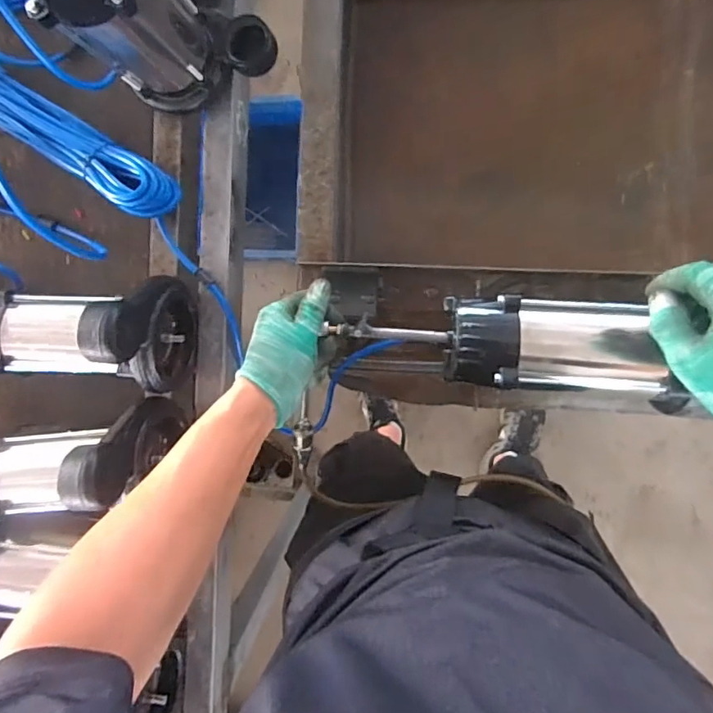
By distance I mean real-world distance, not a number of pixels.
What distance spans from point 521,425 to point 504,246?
0.62 meters

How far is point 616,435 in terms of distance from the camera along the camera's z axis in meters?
1.28

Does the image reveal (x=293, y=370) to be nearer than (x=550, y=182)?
Yes

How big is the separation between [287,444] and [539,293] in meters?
0.85

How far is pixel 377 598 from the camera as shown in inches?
13.93

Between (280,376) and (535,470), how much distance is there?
557mm

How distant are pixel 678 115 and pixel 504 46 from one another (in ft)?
0.86

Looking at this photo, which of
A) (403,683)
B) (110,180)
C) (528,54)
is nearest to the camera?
(403,683)

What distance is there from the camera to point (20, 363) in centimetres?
52.7

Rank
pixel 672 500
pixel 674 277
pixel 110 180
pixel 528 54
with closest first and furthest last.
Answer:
pixel 674 277 → pixel 110 180 → pixel 528 54 → pixel 672 500

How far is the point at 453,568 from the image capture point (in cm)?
36.8

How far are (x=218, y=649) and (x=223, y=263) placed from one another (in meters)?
0.46

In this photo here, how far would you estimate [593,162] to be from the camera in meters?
0.70

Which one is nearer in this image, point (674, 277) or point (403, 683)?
point (403, 683)

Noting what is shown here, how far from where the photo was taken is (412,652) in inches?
11.47

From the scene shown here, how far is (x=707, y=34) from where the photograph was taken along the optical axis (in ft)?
2.06

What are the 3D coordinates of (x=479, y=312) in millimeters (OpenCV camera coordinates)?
(117, -45, 470)

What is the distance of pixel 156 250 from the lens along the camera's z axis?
570mm

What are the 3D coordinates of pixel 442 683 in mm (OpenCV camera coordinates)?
(43, 162, 268)

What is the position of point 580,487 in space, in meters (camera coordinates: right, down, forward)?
(0.575, 0.327, 1.321)

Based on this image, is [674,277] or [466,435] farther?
[466,435]

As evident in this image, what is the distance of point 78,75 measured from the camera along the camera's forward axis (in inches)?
22.99

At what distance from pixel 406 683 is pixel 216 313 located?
1.361 feet
